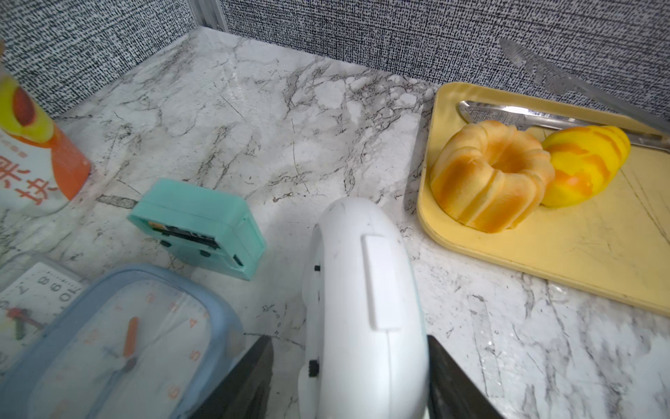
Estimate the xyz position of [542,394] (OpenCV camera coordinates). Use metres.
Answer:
(0.124, 0.105, 0.145)

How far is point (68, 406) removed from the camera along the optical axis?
0.105 metres

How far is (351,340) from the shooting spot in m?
0.070

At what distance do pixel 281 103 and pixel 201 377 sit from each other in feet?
0.823

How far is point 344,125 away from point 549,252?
8.51 inches

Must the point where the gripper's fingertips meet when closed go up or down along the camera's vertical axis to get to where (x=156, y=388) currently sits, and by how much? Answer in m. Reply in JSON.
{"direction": "down", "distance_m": 0.030}

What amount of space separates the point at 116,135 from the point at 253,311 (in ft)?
0.735

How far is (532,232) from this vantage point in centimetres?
19.9

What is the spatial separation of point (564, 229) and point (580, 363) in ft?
0.328

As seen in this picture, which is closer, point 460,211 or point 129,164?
point 460,211

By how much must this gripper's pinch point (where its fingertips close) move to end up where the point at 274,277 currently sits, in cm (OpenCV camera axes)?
(-5.0, -0.7, 7.4)

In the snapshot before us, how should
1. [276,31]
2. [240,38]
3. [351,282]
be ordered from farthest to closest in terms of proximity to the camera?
[276,31] → [240,38] → [351,282]

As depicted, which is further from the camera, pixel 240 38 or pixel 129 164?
pixel 240 38

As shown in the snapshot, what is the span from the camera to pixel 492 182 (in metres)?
0.169

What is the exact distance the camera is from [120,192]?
0.646 feet

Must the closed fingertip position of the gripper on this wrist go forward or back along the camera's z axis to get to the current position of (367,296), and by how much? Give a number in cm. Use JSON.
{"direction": "back", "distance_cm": 2.0}

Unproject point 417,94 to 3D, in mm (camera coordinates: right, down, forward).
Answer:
(95, -141, 295)

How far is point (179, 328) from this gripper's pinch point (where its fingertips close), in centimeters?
9.5

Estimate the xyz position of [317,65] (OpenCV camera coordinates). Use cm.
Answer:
(-3.4, -18.9, 31.8)

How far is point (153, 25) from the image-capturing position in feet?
1.113

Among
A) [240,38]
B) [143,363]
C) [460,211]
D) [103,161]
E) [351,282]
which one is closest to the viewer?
[351,282]

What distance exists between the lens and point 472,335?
6.26 inches

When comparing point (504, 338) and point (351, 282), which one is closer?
point (351, 282)

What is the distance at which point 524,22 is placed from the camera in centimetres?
29.5

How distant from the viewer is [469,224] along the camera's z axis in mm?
194

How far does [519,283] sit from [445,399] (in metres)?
0.150

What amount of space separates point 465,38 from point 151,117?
40.3 centimetres
